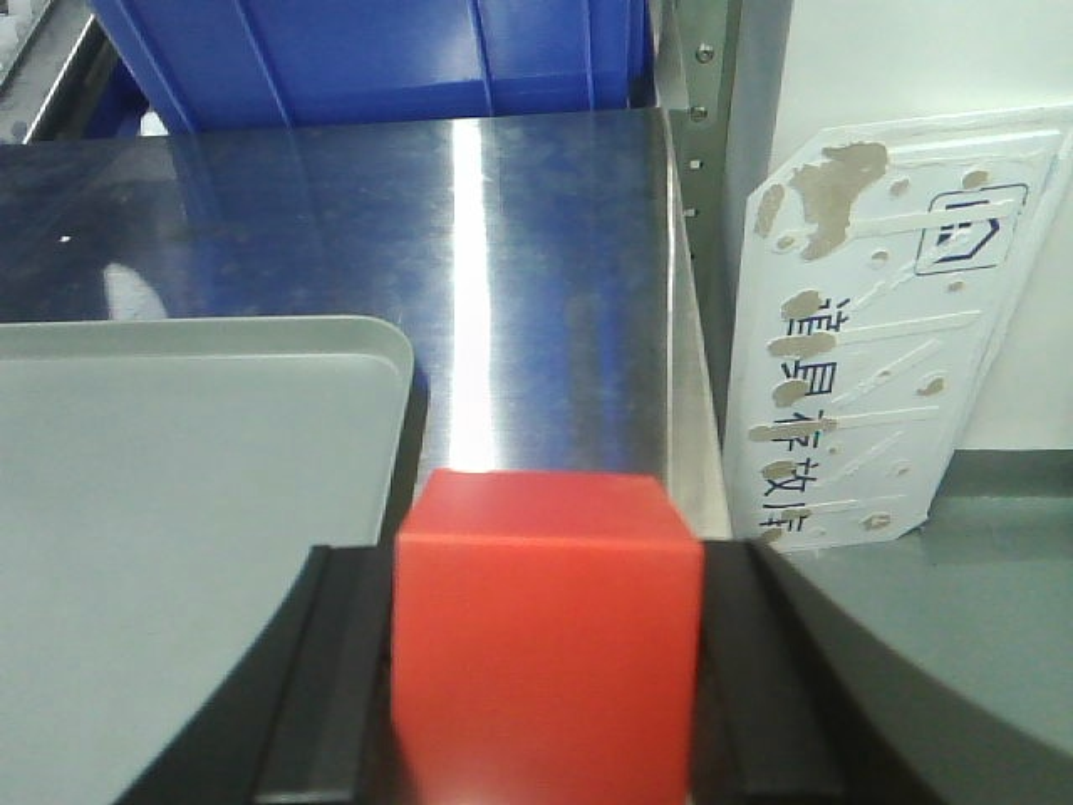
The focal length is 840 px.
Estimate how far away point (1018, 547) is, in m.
1.156
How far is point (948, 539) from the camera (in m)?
1.177
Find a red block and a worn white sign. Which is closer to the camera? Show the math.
Red block: at (545, 644), depth ≈ 8.7 cm
Worn white sign: at (872, 321), depth ≈ 89.5 cm
Comparison: 8.7 < 89.5
Closer: red block
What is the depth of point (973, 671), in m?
1.056
